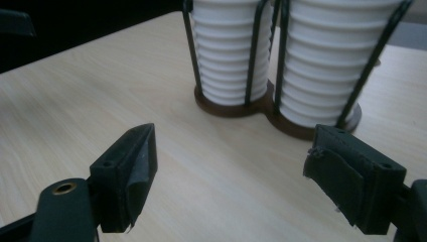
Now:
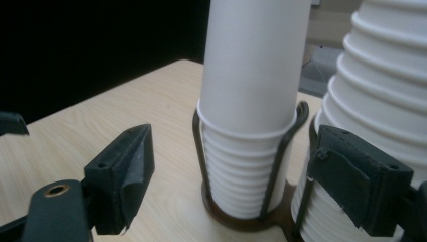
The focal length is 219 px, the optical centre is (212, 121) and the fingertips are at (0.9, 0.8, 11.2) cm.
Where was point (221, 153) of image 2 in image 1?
[208, 41]
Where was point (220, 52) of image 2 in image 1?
out of view
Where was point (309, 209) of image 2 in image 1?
[283, 87]
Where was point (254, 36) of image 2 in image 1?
out of view
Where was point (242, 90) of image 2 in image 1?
out of view
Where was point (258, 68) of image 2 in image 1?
out of view
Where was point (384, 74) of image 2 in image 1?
out of view
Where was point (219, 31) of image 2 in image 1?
out of view
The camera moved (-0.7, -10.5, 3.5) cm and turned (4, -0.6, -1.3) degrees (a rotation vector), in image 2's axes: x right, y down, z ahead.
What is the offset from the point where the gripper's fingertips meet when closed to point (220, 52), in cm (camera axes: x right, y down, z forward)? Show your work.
Same point in image 1: out of view, so can't triangulate
Depth ≈ 15.7 cm
Right of the camera = (x - centre x) × depth / focal length = (220 - 212) × 15.7 / 219 = 0.6 cm
Down from the camera = (y - centre y) × depth / focal length = (52 - 121) × 15.7 / 219 = -4.9 cm
Offset = (right, down, depth) - fingertips = (0.6, -4.9, 15.7) - (0.9, 0.8, 11.2) = (-0.3, -5.7, 4.5) cm
Between the fingers? no
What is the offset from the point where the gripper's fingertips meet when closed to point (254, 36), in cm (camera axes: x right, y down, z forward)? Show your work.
Same point in image 1: out of view, so can't triangulate
Depth ≈ 14.5 cm
Right of the camera = (x - centre x) × depth / focal length = (254 - 212) × 14.5 / 219 = 2.8 cm
Down from the camera = (y - centre y) × depth / focal length = (36 - 121) × 14.5 / 219 = -5.6 cm
Offset = (right, down, depth) - fingertips = (2.8, -5.6, 14.5) - (0.9, 0.8, 11.2) = (1.9, -6.4, 3.3) cm
Between the fingers? no
